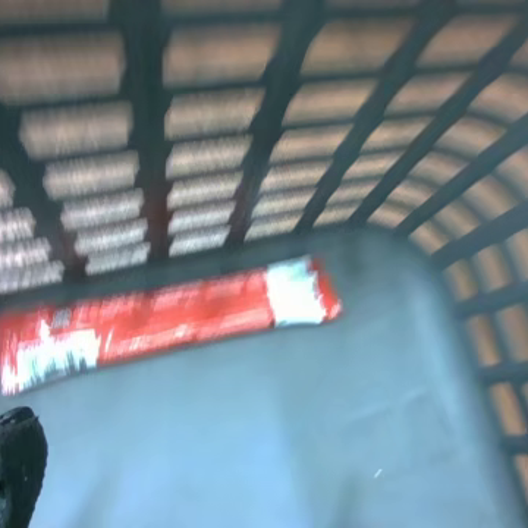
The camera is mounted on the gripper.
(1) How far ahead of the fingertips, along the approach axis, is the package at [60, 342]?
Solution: 10.7 centimeters
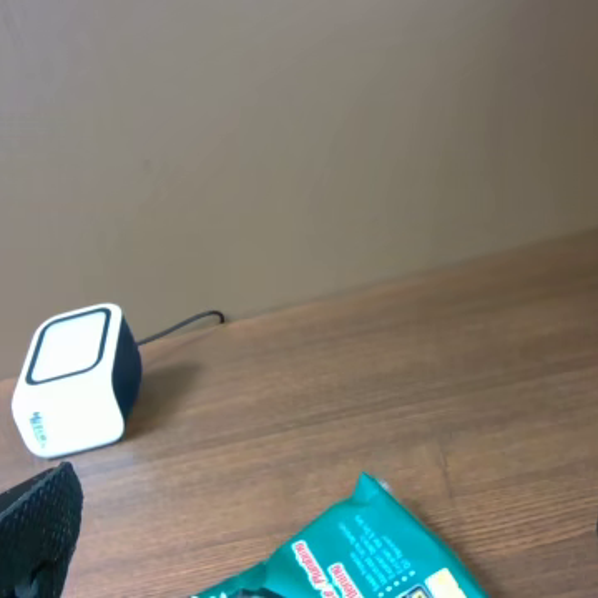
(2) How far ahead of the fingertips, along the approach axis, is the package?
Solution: 12.1 centimeters
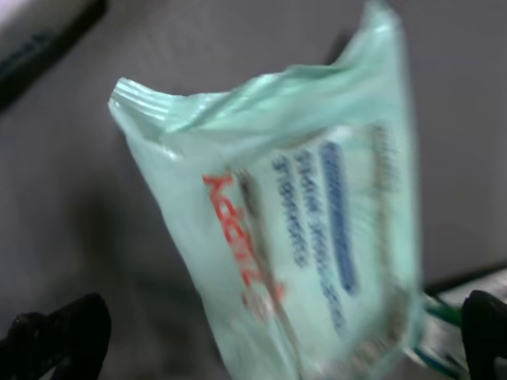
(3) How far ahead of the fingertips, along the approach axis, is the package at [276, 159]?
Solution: 0.7 centimeters
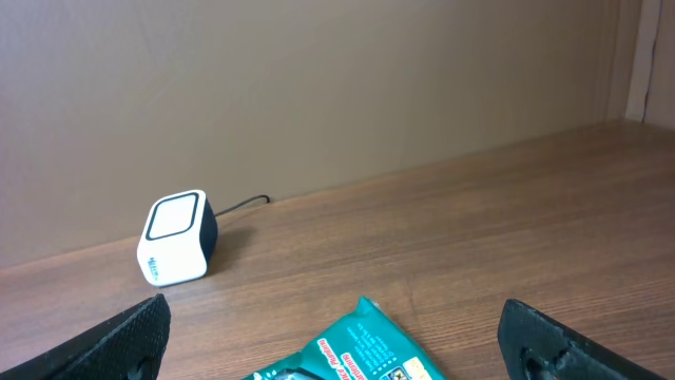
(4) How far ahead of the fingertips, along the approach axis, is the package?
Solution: 12.0 centimeters
